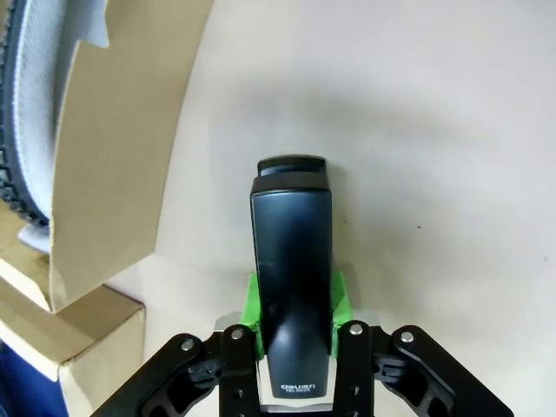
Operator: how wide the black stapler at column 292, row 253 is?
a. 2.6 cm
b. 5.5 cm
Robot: a. 2.6 cm
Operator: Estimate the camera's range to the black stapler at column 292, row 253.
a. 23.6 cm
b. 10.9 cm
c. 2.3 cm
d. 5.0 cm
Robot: b. 10.9 cm
